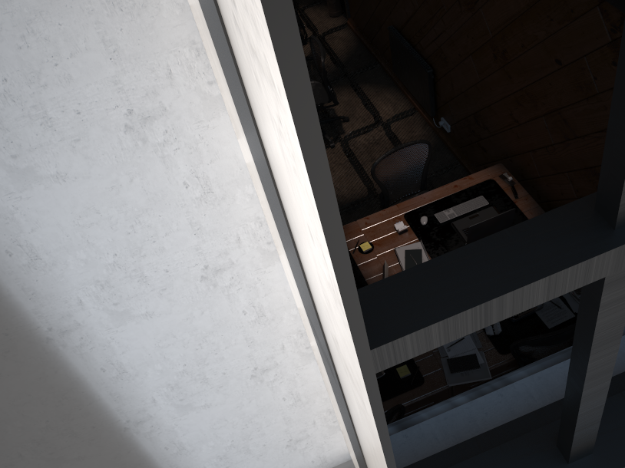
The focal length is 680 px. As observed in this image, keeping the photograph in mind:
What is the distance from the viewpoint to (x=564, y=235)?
965 mm

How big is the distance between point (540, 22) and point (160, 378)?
413cm

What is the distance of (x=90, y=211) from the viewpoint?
1.06 metres

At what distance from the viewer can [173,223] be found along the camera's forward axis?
44.5 inches

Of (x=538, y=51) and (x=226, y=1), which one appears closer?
(x=226, y=1)

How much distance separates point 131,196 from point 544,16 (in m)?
4.19

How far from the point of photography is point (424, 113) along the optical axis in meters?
7.61

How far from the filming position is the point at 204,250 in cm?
120

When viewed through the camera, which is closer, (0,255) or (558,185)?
(0,255)

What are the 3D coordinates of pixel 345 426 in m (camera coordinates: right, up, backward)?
(0.06, -0.35, -1.24)

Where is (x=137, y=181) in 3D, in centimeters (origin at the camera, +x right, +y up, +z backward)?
(-27, 8, -105)

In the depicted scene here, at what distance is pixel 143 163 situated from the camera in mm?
1030

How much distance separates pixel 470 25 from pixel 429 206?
156 centimetres

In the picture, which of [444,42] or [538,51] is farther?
[444,42]

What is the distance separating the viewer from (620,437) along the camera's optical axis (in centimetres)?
155

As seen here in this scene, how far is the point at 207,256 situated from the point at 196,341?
23cm

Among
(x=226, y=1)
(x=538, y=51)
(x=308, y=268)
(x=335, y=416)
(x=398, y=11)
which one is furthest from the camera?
(x=398, y=11)

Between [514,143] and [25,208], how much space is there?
17.3ft

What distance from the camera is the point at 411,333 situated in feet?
2.97

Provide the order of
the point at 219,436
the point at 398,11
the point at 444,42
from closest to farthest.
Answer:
the point at 219,436, the point at 444,42, the point at 398,11

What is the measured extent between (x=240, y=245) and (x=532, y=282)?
20.5 inches

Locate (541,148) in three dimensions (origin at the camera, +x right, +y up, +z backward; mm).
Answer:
(1797, 671, -5358)

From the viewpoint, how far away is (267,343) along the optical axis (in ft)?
4.72
